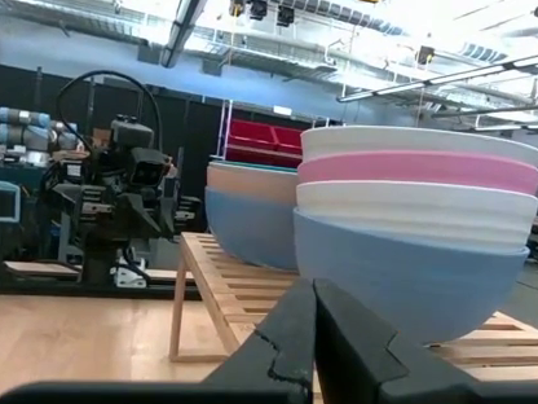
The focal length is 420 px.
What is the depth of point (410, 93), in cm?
570.6
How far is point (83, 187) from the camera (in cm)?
63.6
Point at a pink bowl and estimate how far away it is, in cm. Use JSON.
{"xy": [461, 168], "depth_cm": 20.5}
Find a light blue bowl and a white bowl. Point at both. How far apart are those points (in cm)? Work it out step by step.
Light blue bowl: at (435, 288), depth ≈ 21.4 cm
White bowl: at (463, 216), depth ≈ 20.5 cm
Offset across the image ≈ 3.8 cm
Depth offset = 21.4 − 20.5 = 0.9 cm
Total distance = √(offset across the image² + depth offset²) = √(3.8² + 0.9²) = 3.9 cm
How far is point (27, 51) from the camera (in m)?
5.188
